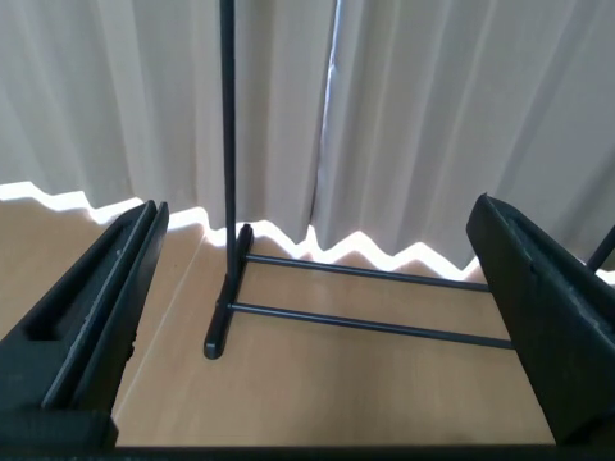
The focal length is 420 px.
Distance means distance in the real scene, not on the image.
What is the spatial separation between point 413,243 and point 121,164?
31.32 inches

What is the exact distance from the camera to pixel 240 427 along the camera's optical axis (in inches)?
29.74

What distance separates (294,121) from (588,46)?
0.561 meters

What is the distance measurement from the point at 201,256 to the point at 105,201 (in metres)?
0.335

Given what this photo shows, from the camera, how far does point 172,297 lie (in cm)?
96.4

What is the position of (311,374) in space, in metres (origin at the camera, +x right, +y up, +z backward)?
(0.007, -0.291, -0.849)

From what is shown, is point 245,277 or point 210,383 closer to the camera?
point 210,383

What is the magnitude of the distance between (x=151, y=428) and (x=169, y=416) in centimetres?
3.5

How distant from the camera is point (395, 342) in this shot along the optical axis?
3.030 ft

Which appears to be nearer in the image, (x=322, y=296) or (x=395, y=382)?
(x=395, y=382)

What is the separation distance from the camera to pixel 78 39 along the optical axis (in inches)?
33.89

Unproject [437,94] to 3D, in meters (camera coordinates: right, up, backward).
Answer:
(0.252, 0.267, -0.832)

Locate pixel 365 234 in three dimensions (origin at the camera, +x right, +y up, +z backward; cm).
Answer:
(14.9, -1.1, -110.5)

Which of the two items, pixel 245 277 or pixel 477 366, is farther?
pixel 245 277

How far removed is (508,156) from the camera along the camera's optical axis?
88.3cm

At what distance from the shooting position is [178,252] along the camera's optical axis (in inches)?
42.33

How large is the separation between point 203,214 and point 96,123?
35.0cm

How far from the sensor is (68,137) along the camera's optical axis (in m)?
0.996

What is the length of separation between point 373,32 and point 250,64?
0.254 meters

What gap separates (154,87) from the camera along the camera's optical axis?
90.1 cm

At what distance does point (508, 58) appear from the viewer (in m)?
0.787
